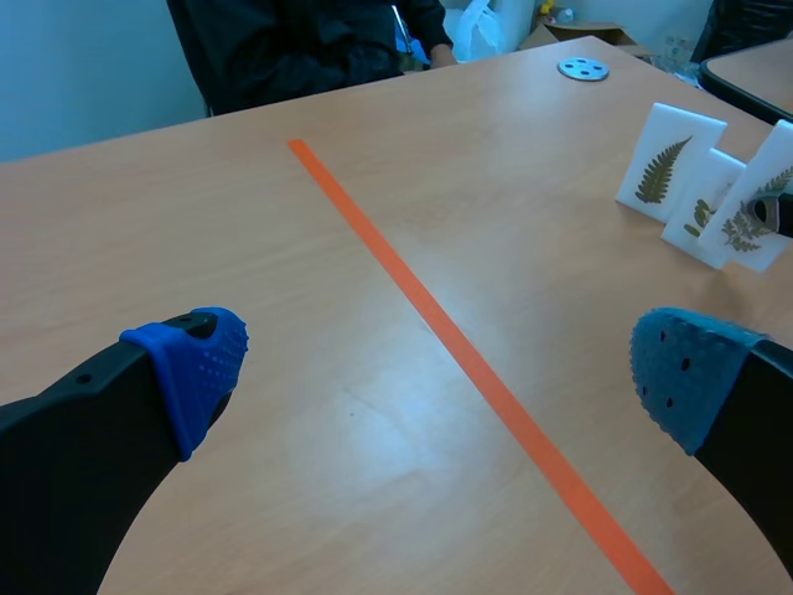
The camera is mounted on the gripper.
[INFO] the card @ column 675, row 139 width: 0.06 metres
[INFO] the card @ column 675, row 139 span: 0.10 metres
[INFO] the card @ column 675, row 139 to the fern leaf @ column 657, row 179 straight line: 0.04 metres
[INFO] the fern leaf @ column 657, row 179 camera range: 0.48 metres
